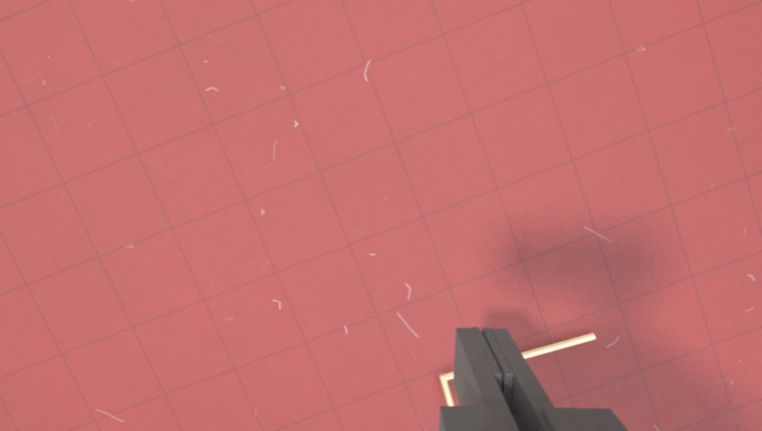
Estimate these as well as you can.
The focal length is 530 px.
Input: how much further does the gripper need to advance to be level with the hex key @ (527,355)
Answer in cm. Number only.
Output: 6.3
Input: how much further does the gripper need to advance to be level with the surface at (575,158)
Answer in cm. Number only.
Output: 6.9
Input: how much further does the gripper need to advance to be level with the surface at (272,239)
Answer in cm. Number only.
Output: 6.7
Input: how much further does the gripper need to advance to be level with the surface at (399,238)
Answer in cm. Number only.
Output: 6.7
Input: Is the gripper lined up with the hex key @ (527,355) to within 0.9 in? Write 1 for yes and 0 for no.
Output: 0
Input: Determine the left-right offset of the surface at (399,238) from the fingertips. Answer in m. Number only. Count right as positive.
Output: -0.023
